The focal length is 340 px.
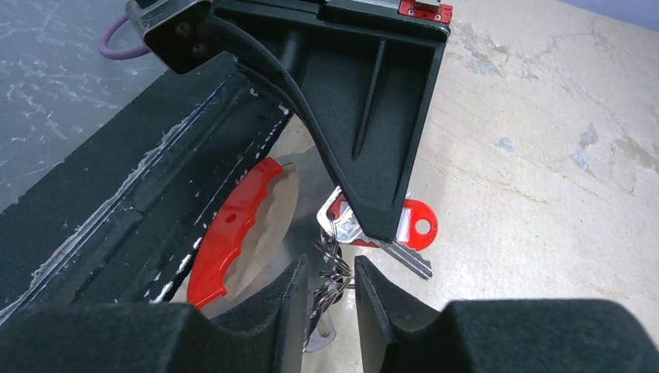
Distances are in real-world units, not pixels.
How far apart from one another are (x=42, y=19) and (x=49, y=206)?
0.667 feet

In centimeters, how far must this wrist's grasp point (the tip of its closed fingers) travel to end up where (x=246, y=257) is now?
6.9

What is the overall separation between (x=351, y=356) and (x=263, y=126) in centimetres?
17.8

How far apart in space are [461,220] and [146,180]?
22.1 cm

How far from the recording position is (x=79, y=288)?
0.182 m

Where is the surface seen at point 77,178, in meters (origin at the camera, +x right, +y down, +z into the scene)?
(-0.167, -0.008, 0.216)

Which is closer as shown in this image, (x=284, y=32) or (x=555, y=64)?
(x=284, y=32)

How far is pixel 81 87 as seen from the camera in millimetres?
259

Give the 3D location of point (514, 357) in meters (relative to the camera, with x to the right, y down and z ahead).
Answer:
(0.016, 0.015, 0.031)

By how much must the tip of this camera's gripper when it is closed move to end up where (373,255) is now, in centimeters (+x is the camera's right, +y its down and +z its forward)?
(2.7, 1.6, 7.4)

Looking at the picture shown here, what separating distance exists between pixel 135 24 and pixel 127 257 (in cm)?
12.8

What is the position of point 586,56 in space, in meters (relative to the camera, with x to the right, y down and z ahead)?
(0.303, -0.163, 0.404)

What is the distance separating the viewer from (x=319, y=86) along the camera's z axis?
146 mm

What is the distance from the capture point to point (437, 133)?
294 mm

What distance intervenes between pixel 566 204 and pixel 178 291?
28.9 cm

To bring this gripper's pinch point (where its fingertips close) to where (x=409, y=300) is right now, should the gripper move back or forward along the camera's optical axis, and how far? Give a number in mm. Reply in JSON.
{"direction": "back", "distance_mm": 60}

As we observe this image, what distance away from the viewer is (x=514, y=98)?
1.107 ft

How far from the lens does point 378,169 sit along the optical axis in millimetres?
138

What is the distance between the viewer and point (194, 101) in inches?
10.55

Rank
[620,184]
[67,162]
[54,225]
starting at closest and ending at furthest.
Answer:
1. [54,225]
2. [67,162]
3. [620,184]

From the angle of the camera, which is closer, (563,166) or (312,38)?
(312,38)

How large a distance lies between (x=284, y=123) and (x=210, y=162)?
6.8 centimetres

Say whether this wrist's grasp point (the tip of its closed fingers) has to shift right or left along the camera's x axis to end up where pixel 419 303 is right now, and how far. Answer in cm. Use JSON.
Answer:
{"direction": "right", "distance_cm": 2.3}

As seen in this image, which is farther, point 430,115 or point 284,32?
point 430,115

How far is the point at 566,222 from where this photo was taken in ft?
0.846

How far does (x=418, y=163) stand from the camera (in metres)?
0.271

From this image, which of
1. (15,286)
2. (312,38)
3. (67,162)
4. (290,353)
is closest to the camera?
(290,353)
